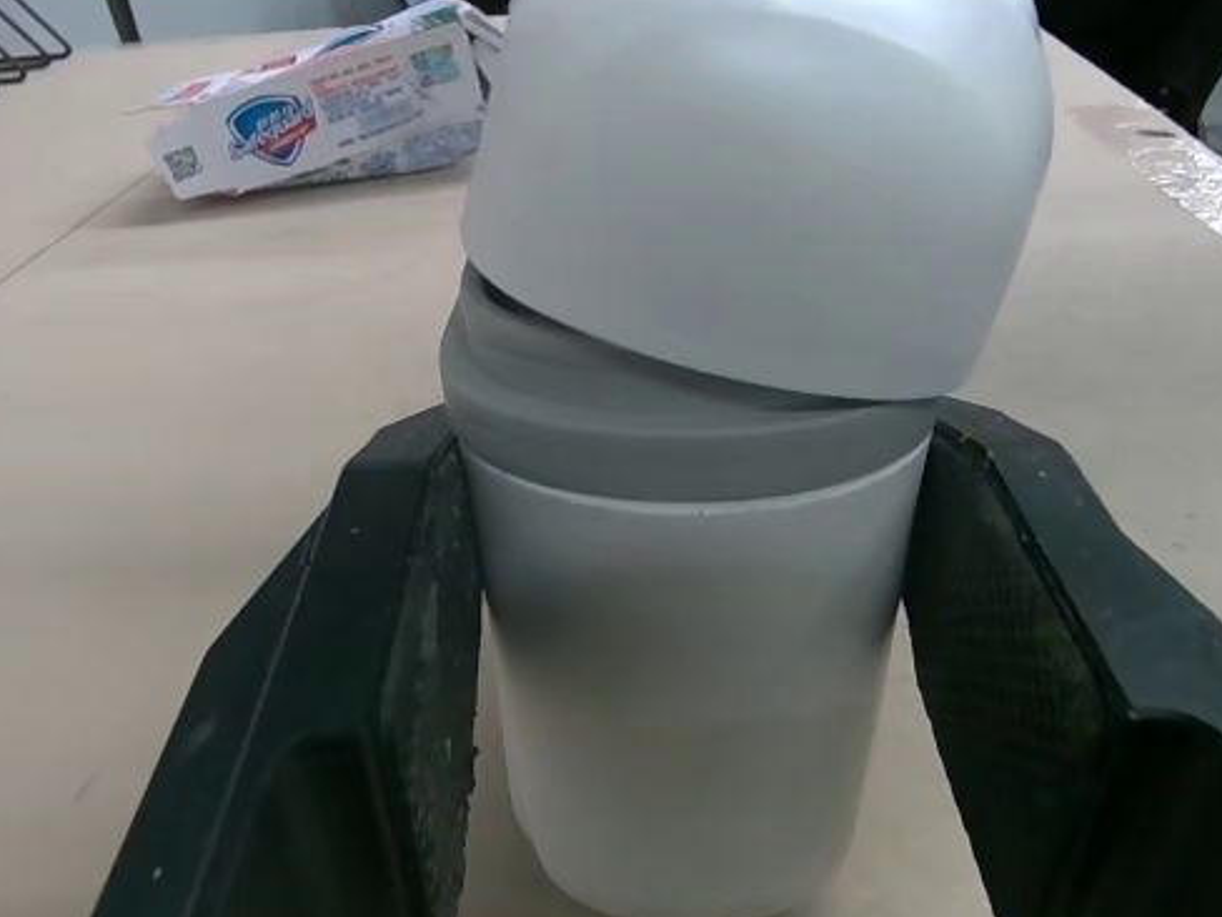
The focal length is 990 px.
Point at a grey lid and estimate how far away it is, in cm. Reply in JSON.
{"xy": [572, 414], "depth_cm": 7.2}
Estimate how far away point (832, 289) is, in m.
0.067
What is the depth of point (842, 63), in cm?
6.4
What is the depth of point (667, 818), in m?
0.090
